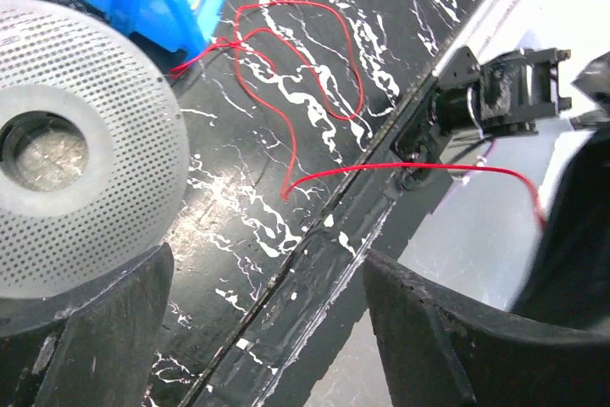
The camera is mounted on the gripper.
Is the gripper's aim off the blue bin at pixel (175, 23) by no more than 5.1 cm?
nope
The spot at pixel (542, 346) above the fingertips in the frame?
nope
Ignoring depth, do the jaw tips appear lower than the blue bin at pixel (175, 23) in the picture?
yep
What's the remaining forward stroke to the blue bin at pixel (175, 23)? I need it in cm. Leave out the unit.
19.8
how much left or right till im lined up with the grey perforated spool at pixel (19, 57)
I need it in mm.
left: 162
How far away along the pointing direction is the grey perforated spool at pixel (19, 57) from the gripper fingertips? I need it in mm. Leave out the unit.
144
